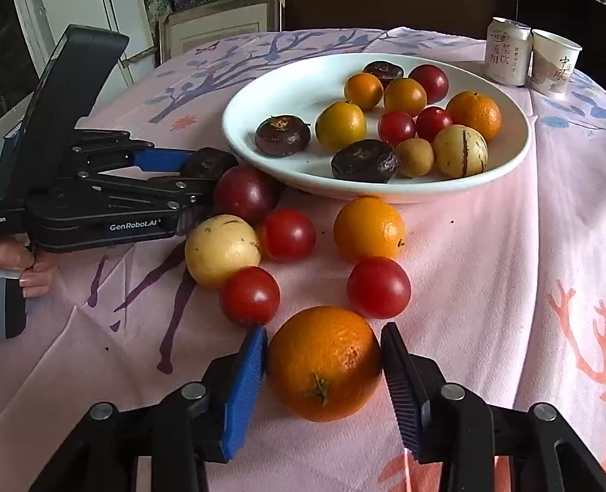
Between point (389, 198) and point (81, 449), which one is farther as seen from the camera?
point (389, 198)

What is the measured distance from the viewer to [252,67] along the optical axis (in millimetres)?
431

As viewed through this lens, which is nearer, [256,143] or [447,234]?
[447,234]

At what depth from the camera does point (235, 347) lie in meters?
0.15

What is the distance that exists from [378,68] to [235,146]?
0.20 metres

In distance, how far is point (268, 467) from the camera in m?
0.11

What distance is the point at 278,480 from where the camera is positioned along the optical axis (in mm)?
107

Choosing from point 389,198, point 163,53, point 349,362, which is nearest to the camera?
point 349,362

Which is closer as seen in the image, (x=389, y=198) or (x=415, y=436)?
(x=415, y=436)

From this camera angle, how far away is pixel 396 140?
21.7 centimetres

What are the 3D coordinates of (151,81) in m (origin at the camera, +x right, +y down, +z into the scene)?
(-0.286, -0.305, 0.495)

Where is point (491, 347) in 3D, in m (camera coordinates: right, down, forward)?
(0.089, 0.048, 0.128)

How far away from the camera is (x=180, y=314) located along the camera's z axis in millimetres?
171

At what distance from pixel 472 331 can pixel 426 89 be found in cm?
23.0

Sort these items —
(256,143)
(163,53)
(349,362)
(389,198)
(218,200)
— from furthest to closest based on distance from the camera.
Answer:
1. (163,53)
2. (256,143)
3. (218,200)
4. (389,198)
5. (349,362)

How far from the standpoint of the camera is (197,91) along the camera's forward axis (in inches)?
16.02

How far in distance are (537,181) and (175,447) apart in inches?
10.60

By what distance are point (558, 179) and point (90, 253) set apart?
38.1 cm

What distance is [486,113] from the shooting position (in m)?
0.20

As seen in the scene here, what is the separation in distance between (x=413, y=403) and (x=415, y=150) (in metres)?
0.16

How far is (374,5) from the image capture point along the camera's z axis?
907 mm

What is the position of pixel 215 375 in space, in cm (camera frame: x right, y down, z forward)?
(-2.6, 3.8, 8.8)

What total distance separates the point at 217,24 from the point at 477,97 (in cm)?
132.5
